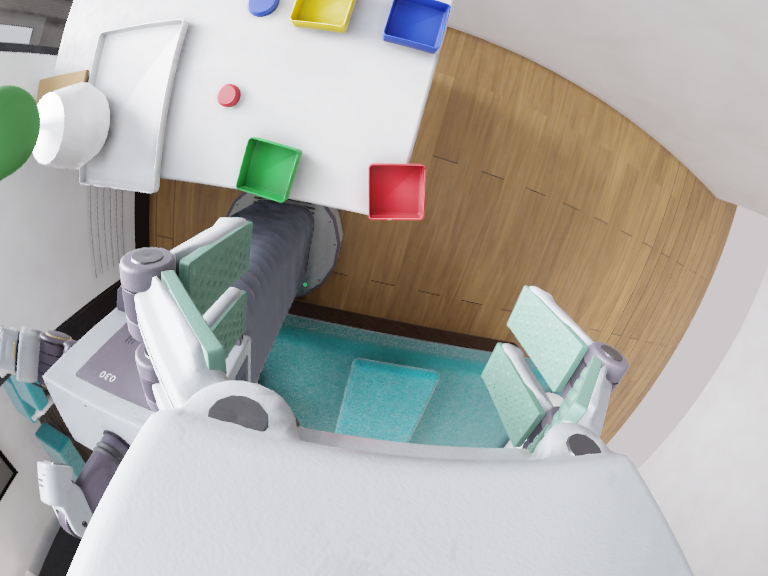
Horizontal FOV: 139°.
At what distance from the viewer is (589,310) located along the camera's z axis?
1964 mm

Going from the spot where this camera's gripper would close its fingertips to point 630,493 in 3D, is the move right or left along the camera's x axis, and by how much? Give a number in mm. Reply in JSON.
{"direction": "right", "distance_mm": 40}

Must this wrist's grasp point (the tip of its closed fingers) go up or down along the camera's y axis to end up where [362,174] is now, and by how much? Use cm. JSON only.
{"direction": "up", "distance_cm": 25.9}

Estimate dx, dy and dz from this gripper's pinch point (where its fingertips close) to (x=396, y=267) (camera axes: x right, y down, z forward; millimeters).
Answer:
(71, -124, 1647)

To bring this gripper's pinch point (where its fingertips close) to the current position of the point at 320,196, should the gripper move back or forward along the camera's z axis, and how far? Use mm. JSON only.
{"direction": "forward", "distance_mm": 556}

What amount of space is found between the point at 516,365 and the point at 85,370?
2.064ft

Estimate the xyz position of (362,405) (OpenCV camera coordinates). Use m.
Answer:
(-0.085, 0.464, 1.191)

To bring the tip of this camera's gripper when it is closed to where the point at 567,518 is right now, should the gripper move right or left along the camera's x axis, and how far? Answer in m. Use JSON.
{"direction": "right", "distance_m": 0.025}

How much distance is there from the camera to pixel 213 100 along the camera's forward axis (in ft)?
1.864

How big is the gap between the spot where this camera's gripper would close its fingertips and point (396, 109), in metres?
0.620

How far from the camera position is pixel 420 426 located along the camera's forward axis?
1461 millimetres

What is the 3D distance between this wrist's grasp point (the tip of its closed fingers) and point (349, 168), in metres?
0.602

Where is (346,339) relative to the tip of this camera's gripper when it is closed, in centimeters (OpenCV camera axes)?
(-15.1, 20.1, 114.2)

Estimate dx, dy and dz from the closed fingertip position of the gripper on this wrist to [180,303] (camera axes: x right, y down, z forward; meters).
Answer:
(-0.040, -0.006, -0.074)

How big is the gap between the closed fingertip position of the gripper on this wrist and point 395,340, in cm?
123.8

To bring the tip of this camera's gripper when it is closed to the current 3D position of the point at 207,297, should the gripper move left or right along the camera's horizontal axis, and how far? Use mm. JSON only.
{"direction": "left", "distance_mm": 52}

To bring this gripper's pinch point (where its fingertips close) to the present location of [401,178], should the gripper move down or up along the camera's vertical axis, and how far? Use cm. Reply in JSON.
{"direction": "up", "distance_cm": 25.1}

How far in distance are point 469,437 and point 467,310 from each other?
769 millimetres

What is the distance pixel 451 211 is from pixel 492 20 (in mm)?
1024

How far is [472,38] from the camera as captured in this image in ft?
4.063
